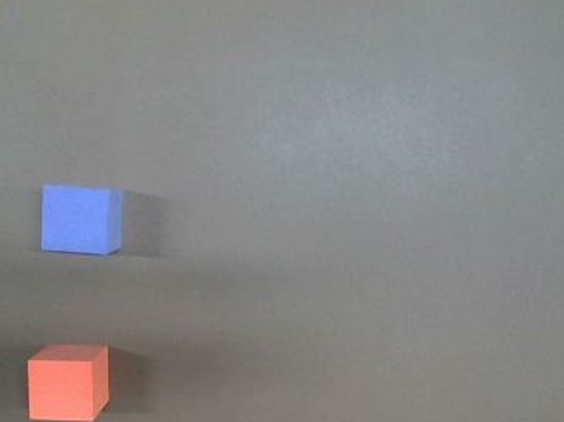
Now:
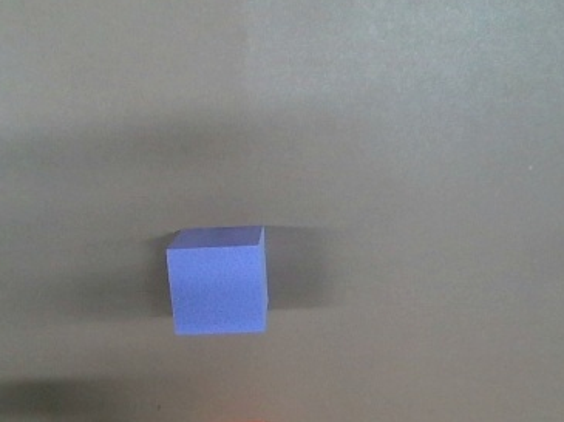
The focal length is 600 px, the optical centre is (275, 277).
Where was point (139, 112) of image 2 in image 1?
[47, 96]
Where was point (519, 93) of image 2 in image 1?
[308, 119]
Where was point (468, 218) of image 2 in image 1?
[271, 202]
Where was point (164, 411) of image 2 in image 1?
[32, 328]
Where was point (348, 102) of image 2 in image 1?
[193, 110]
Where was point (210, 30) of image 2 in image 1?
[104, 48]
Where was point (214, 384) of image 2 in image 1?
[73, 309]
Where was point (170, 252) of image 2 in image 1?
[46, 187]
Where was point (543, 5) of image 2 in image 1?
[325, 64]
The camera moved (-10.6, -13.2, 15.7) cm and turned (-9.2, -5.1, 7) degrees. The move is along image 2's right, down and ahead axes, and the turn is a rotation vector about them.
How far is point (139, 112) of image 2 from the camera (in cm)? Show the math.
In image 1: (47, 96)
Lens distortion: small
Corrected for the turn = (47, 96) rotated by (9.2, 5.1, -7) degrees = (68, 20)
Shift in y = 20 - 112 = -92 px
Pixels from centre = 20 - 277 = -257 px
Depth = (focal length * move down - pixels from centre * move ahead) / shift = (600 * (-13.2) - (-257) * 15.7) / (-92) = (-7920 - (-4034.9)) / (-92) = -3885.1 / (-92) = 42.2 cm
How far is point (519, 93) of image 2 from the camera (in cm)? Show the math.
In image 1: (308, 119)
Lens distortion: small
Corrected for the turn = (308, 119) rotated by (9.2, 5.1, -7) degrees = (338, 2)
Shift in x = 338 - 519 = -181 px
Pixels from centre = 338 - 275 = 63 px
Depth = (focal length * move right - pixels from centre * move ahead) / shift = (600 * (-10.6) - 63 * 15.7) / (-181) = (-6360 - 989.1) / (-181) = -7349.1 / (-181) = 40.6 cm
